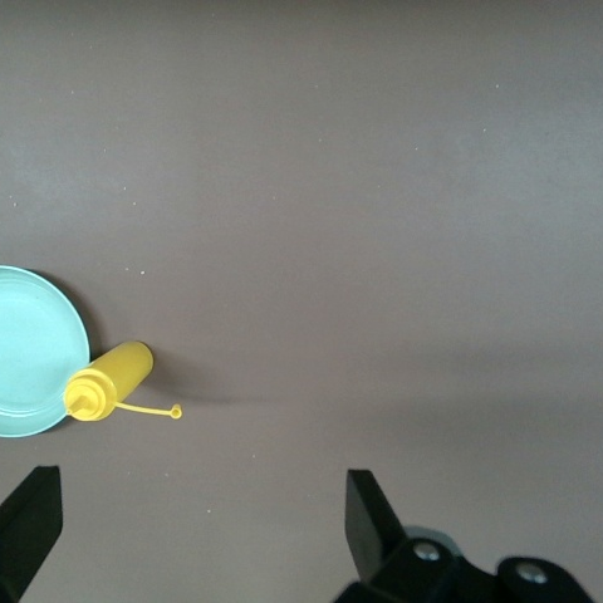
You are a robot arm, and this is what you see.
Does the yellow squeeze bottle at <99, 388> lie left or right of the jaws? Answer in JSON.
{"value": "left"}
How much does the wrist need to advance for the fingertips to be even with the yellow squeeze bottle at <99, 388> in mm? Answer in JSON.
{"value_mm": 244}
